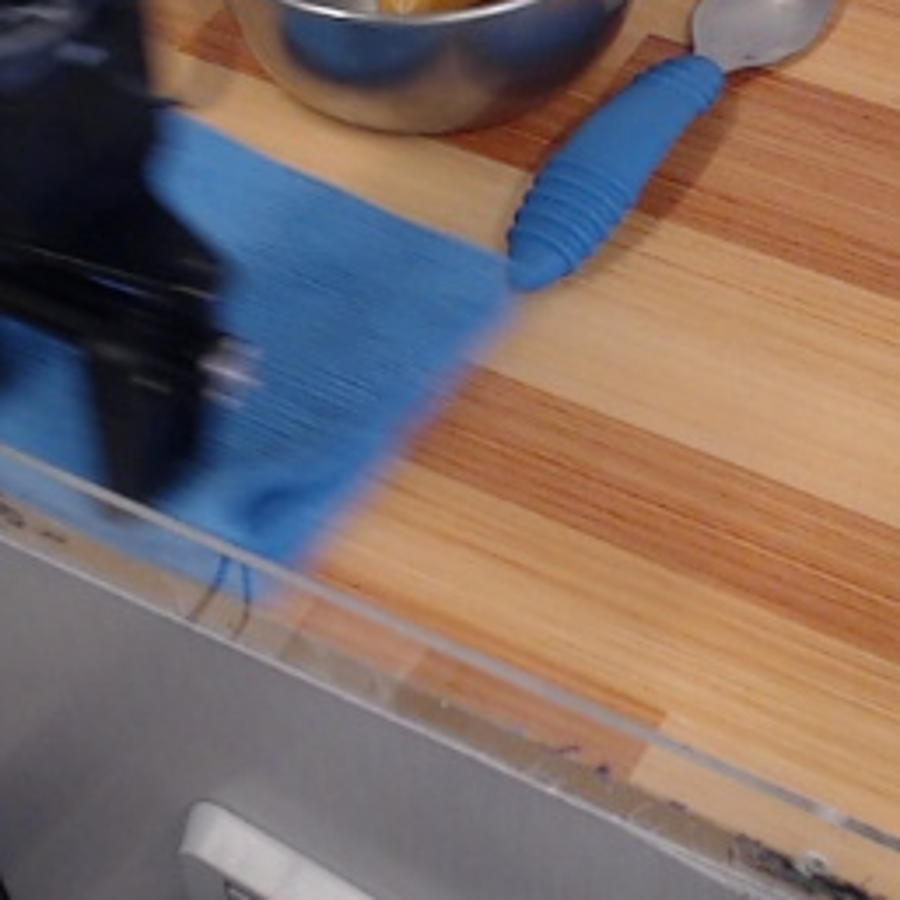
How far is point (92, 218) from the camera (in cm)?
40.3
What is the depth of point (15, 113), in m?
0.380
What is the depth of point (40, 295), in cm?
41.3
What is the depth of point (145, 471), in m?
0.405
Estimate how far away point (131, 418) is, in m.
0.397
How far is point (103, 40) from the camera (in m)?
0.394
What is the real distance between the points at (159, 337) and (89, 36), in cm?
5.7
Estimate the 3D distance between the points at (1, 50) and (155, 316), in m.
0.058
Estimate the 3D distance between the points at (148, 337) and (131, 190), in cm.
3.3
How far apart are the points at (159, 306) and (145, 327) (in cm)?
0.5
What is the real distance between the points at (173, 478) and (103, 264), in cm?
5.5
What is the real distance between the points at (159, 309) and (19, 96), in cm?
4.7
